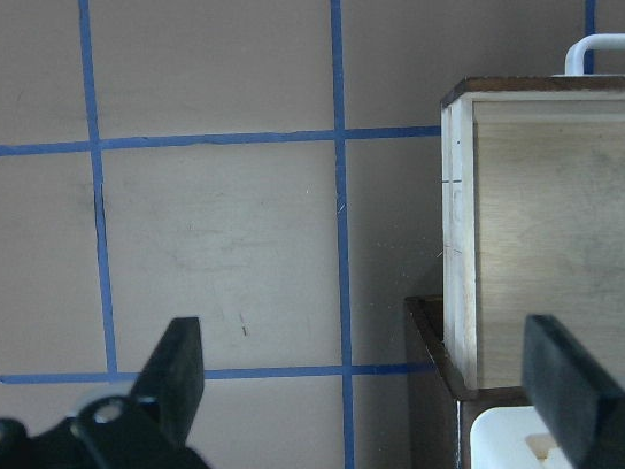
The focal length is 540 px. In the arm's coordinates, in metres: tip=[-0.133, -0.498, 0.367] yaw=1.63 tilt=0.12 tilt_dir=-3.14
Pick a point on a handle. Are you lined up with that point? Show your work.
Handle: pixel (599, 40)
Spot straight below the gripper: (342, 197)
Gap right in the picture ≈ 0.177 m
Gap up in the picture ≈ 0.122 m
Picture right, in the arm's axes = (cos(yaw), sin(yaw)) = (cos(1.63), sin(1.63)) = (-0.059, 0.998)
Picture up, in the arm's axes = (-sin(yaw), cos(yaw)) = (-0.998, -0.059)
Move = gap right · picture right + gap up · picture up = 0.177 · (-0.059, 0.998) + 0.122 · (-0.998, -0.059) = (-0.132, 0.169) m
Goal = tip + move = (-0.133, -0.498) + (-0.132, 0.169) = (-0.265, -0.329) m
Length of the move = √((-0.132)² + 0.169²) = 0.214 m
Lined up (within 0.02 m)? 0.214 ≥ 0.02, so no
